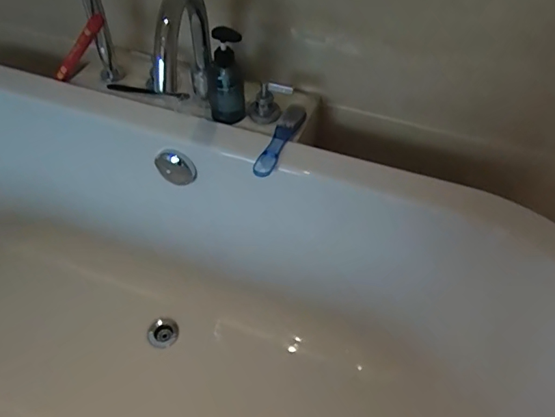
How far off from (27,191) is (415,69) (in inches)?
33.74

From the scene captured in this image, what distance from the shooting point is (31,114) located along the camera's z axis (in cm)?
94.7

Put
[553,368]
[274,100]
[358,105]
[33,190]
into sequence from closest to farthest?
[553,368]
[274,100]
[358,105]
[33,190]

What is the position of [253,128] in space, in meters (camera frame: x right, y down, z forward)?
(-0.042, -0.142, 0.843)

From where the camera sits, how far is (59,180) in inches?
40.32

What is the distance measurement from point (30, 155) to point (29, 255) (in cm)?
25.3

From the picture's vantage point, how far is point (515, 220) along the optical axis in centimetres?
76.0

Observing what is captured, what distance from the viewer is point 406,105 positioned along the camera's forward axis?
3.126 feet

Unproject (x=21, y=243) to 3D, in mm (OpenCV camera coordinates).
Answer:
(-593, 81, 1096)

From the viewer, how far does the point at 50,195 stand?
1.06 m

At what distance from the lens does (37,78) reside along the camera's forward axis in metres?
0.91

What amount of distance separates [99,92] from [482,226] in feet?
2.37

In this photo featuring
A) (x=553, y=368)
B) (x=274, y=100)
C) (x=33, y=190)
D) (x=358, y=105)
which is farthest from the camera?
(x=33, y=190)

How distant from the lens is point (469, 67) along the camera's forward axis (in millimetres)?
853

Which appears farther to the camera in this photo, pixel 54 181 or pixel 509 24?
pixel 54 181

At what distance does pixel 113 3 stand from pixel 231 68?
236mm

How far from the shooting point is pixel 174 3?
0.63 m

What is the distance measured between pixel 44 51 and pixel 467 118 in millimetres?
960

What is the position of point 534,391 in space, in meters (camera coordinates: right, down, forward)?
(0.381, 0.271, 0.713)

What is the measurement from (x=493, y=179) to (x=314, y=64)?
1.550ft

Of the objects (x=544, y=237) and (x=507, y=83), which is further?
(x=507, y=83)

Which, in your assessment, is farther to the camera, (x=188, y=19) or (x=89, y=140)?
(x=89, y=140)

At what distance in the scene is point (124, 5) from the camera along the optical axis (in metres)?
0.82
